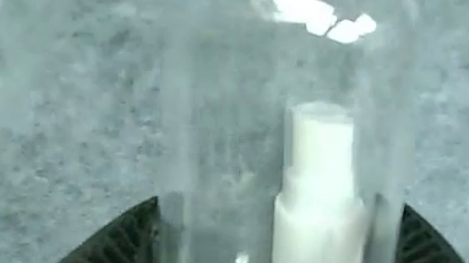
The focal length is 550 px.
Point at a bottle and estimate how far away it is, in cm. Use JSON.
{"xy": [294, 21], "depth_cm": 11.1}
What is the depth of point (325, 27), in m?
0.112
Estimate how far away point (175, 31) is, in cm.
12.1
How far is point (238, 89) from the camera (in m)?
0.117
